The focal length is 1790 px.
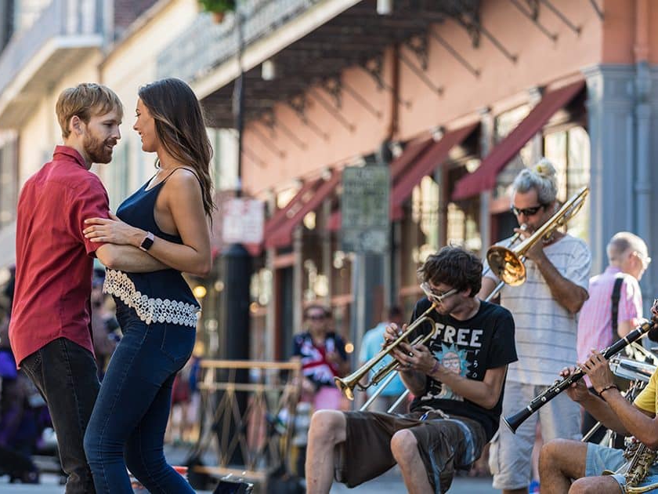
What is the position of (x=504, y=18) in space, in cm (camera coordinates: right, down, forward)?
(165, -215, 1685)

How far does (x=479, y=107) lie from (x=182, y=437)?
953 centimetres

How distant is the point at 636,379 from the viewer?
7866 mm

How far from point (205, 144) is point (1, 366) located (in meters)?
8.32

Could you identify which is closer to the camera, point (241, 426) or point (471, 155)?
point (241, 426)

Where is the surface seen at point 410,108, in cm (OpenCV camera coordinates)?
(90, -153, 1986)

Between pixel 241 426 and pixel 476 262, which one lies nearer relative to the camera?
pixel 476 262

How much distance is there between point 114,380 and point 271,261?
20.4m

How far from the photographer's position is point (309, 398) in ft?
54.0

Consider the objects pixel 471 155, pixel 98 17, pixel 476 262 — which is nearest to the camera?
pixel 476 262

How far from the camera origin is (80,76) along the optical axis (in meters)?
41.8

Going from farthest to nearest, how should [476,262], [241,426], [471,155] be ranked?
[471,155], [241,426], [476,262]

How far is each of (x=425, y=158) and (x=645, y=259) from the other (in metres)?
8.01

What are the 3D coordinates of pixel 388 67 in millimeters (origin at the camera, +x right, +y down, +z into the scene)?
(689, -2066, 20579)

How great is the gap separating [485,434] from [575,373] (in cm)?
101

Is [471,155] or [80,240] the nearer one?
[80,240]

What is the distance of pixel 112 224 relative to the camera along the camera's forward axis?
6.34m

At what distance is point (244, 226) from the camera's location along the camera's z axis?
18.9 m

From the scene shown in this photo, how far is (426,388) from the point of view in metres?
7.92

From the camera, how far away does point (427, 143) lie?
62.0ft

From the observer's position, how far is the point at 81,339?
653 centimetres

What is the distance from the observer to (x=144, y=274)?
6.41m

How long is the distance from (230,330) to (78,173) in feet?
39.4
